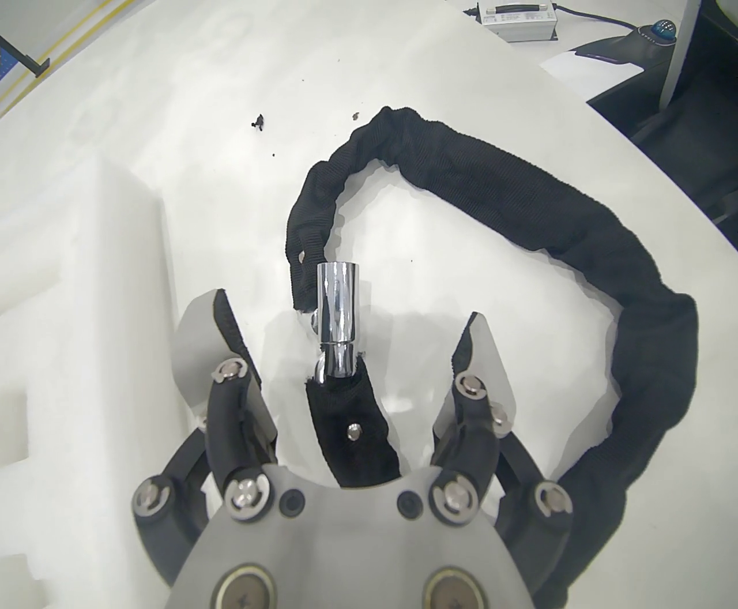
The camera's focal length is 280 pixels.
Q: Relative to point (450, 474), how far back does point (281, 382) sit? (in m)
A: roughly 0.086 m
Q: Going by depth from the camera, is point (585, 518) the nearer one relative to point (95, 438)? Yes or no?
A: yes
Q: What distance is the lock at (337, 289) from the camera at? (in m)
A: roughly 0.120 m
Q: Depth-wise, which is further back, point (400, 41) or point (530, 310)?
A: point (400, 41)
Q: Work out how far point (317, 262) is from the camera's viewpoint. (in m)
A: roughly 0.137 m
